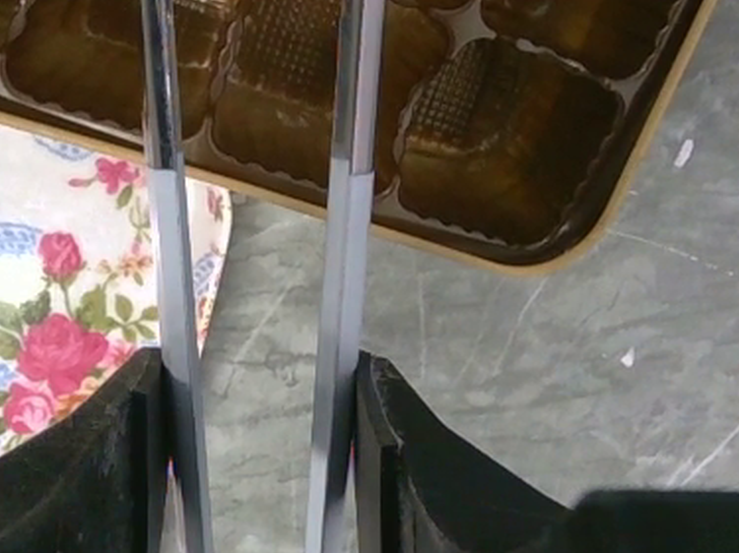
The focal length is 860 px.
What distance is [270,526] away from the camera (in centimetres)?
28.3

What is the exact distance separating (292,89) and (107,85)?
5.4cm

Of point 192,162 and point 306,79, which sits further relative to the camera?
point 306,79

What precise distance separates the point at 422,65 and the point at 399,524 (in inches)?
4.64

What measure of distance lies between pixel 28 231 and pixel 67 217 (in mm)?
11

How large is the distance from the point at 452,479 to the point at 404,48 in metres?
0.117

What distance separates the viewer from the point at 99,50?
184 mm

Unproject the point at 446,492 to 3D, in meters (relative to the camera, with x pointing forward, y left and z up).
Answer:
(0.084, -0.007, -0.021)

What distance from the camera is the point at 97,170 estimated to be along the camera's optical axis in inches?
8.81

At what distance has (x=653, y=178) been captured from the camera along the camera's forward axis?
0.256 meters

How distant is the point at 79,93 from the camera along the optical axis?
0.173m

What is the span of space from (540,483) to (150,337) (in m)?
0.140

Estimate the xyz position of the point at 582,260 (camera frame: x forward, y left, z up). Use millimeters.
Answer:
(263, -63, 5)

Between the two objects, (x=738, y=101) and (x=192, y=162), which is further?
(x=738, y=101)

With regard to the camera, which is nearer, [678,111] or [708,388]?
[678,111]

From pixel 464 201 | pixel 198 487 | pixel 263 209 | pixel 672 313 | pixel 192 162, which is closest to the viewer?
pixel 198 487

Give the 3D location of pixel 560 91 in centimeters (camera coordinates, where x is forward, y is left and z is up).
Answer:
(20.9, -4.5, 4.5)

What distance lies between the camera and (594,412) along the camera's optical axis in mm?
285

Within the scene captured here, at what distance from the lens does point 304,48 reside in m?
0.214

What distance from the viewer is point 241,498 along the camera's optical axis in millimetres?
277

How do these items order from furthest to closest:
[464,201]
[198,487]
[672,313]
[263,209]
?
[672,313] → [263,209] → [464,201] → [198,487]

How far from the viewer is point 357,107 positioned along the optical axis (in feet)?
0.399

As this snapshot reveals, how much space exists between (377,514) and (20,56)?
0.122m
